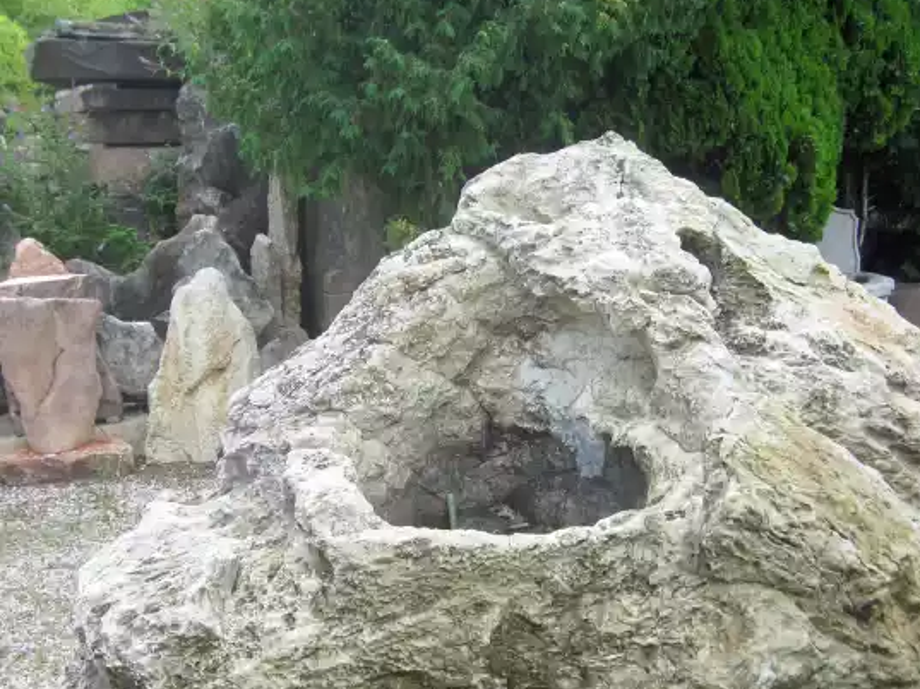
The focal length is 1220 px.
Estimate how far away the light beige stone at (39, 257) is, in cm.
748.0
